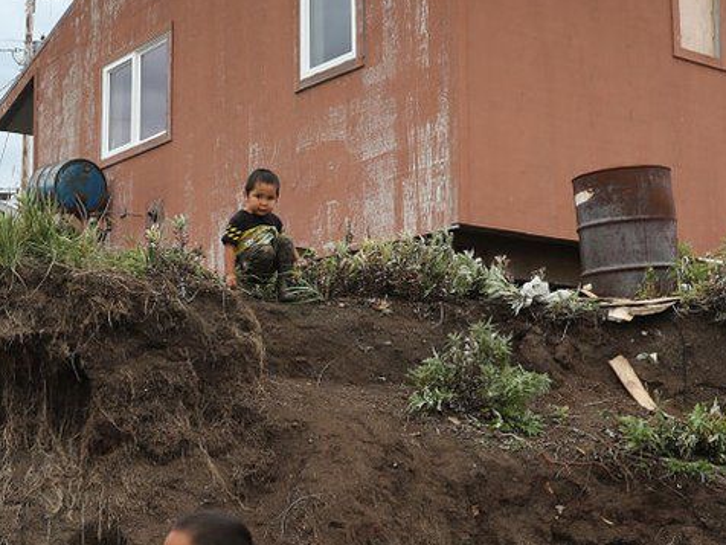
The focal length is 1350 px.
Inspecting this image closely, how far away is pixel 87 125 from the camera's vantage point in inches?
614

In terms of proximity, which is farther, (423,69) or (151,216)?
(151,216)

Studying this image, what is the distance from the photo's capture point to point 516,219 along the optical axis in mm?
10776

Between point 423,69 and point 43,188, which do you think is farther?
point 43,188

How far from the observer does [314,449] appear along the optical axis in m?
5.88

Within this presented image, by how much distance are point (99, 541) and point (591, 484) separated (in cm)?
230

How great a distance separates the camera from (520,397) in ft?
22.0

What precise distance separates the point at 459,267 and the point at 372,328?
2.86 feet

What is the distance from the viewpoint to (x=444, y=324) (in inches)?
298

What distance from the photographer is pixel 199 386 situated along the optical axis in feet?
19.4

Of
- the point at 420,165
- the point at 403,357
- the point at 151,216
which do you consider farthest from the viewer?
the point at 151,216

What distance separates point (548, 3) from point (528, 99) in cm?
90

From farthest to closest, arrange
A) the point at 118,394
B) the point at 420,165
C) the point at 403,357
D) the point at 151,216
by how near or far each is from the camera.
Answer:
the point at 151,216, the point at 420,165, the point at 403,357, the point at 118,394

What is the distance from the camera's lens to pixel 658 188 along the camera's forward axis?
910 centimetres

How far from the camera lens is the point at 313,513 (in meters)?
5.55

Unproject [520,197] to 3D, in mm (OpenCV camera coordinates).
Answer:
(1260, -597, 10831)

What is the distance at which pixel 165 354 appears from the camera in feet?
19.3

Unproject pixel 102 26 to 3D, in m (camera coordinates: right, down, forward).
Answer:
(-3.00, -2.83, 15.56)

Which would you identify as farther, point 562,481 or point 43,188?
point 43,188

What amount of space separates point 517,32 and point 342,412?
5615 mm

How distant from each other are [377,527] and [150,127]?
9.52 m

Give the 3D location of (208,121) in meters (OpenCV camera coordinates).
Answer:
(-1.53, -1.49, 13.36)

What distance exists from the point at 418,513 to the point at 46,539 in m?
1.61
